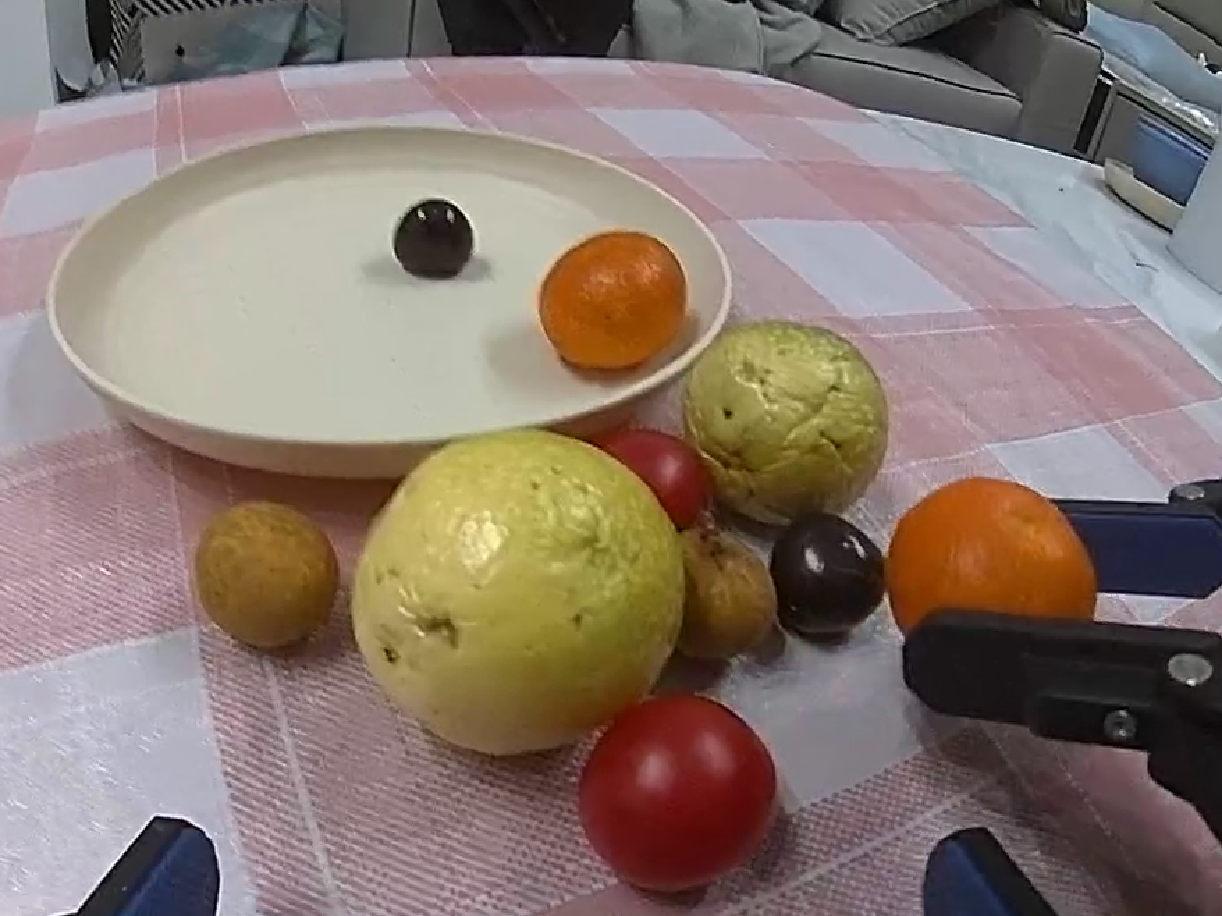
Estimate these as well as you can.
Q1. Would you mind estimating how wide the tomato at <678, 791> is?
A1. It measures about 3.1 centimeters.

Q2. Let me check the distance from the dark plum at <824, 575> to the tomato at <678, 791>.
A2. The distance is about 6.6 centimeters.

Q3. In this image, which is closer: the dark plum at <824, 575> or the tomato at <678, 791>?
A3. The tomato is closer.

